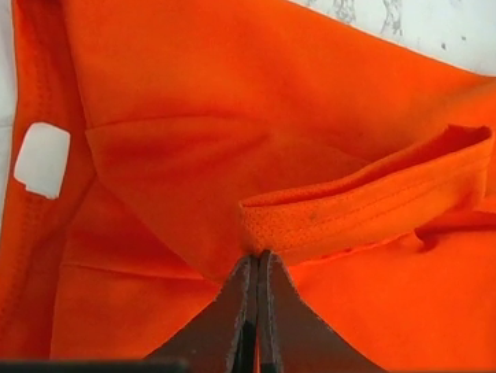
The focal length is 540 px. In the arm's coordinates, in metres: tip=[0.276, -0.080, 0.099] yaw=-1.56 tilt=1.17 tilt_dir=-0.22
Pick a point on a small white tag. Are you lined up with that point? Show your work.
Small white tag: at (41, 159)
Spot straight below the gripper: (168, 287)
Error right in the picture ≈ -0.051 m
Error up in the picture ≈ 0.046 m
Picture right, in the arm's axes = (cos(yaw), sin(yaw)) = (cos(-1.56), sin(-1.56)) = (0.011, -1.000)
Picture up, in the arm's axes = (-sin(yaw), cos(yaw)) = (1.000, 0.011)
Move = error right × picture right + error up × picture up = -0.051 × (0.011, -1.000) + 0.046 × (1.000, 0.011) = (0.045, 0.052) m
Target = tip + move = (0.276, -0.080) + (0.045, 0.052) = (0.321, -0.028) m
Distance to move = √(0.045² + 0.052²) = 0.069 m
Lined up (within 0.02 m)? 0.069 ≥ 0.02, so no
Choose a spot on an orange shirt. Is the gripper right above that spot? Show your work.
Orange shirt: at (393, 104)
Spot straight below the gripper: (168, 287)
Error right in the picture ≈ 0.122 m
Error up in the picture ≈ 0.102 m
Picture right, in the arm's axes = (cos(yaw), sin(yaw)) = (cos(-1.56), sin(-1.56)) = (0.011, -1.000)
Picture up, in the arm's axes = (-sin(yaw), cos(yaw)) = (1.000, 0.011)
Move = error right × picture right + error up × picture up = 0.122 × (0.011, -1.000) + 0.102 × (1.000, 0.011) = (0.103, -0.121) m
Target = tip + move = (0.276, -0.080) + (0.103, -0.121) = (0.379, -0.201) m
Distance to move = √(0.103² + (-0.121)²) = 0.159 m
Lined up (within 0.02 m)? 0.159 ≥ 0.02, so no
